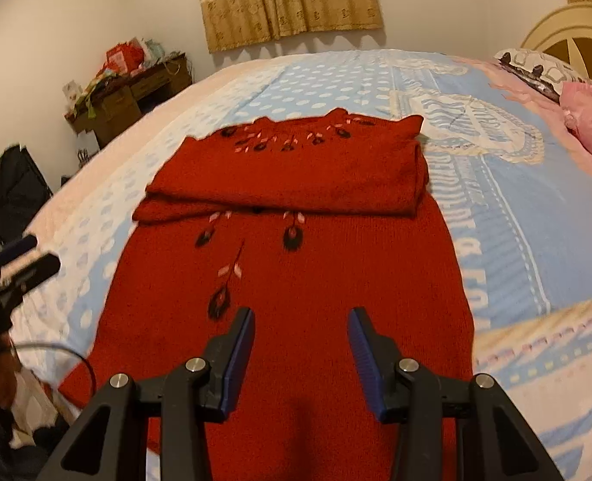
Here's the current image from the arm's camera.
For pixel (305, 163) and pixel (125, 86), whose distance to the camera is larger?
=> pixel (125, 86)
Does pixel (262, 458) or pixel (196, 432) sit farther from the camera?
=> pixel (262, 458)
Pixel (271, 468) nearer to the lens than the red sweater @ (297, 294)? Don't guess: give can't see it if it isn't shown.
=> yes
